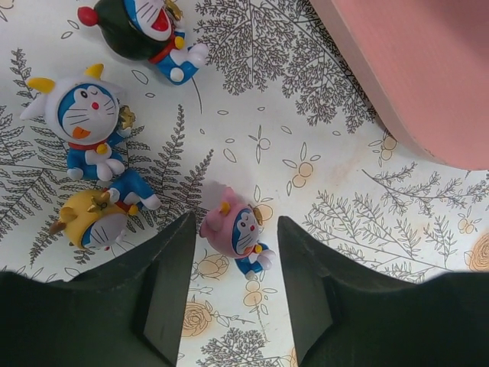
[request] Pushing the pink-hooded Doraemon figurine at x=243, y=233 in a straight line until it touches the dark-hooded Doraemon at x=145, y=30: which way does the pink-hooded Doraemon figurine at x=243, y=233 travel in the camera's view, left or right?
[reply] left
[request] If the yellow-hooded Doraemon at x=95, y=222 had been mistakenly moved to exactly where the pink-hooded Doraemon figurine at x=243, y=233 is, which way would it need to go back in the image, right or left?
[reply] left
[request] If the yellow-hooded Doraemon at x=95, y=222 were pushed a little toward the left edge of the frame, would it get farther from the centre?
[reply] yes
